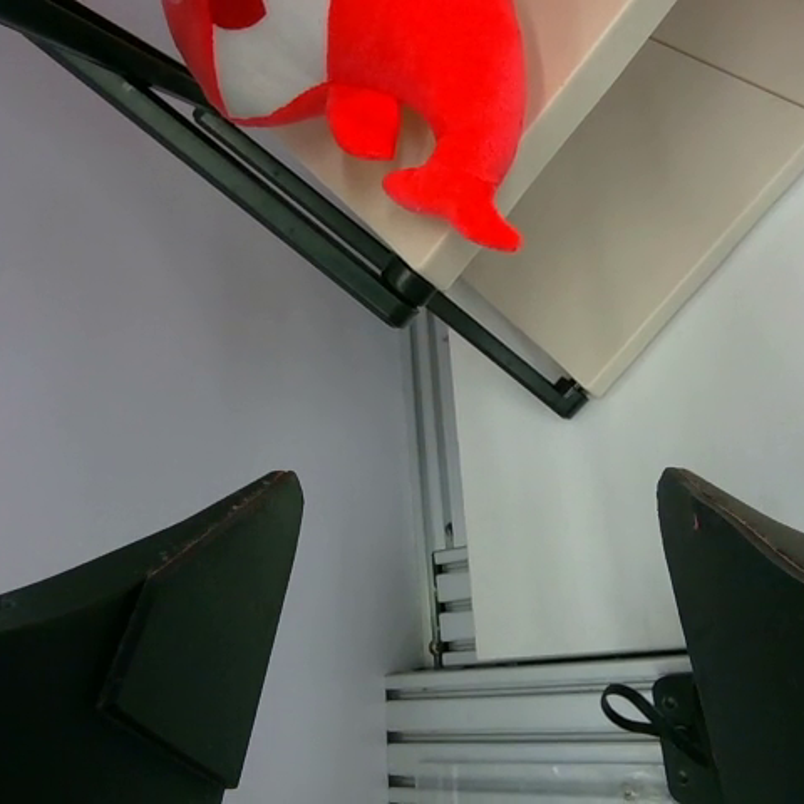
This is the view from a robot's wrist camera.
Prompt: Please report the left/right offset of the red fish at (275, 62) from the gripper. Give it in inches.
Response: 3.3 in left

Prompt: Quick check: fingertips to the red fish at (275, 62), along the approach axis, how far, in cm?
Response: 19.8 cm

